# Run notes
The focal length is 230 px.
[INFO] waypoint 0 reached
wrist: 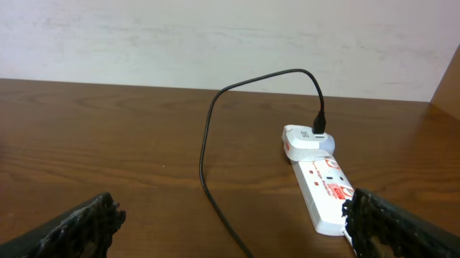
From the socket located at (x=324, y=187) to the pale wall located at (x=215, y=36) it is 41.4 centimetres.
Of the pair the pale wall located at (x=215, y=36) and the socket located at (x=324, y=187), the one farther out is the pale wall.
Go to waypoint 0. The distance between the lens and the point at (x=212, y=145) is 39.9 centimetres.
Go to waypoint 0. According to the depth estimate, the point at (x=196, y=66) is 58.3 centimetres from the camera.
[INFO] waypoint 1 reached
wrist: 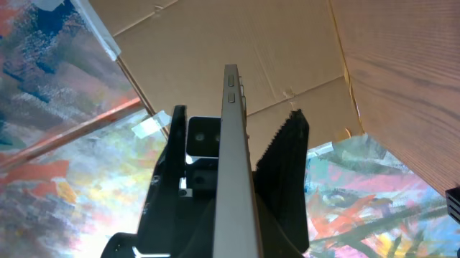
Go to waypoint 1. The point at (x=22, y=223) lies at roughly 97.4 centimetres from the camera.
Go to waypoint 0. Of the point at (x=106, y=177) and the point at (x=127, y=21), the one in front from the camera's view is the point at (x=106, y=177).
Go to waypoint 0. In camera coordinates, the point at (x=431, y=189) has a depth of 33.7 centimetres.
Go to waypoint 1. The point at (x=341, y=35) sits 61.5 centimetres from the camera.
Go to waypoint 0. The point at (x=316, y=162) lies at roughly 33.8 centimetres from the camera.
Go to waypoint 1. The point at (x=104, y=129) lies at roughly 78.4 centimetres from the camera.
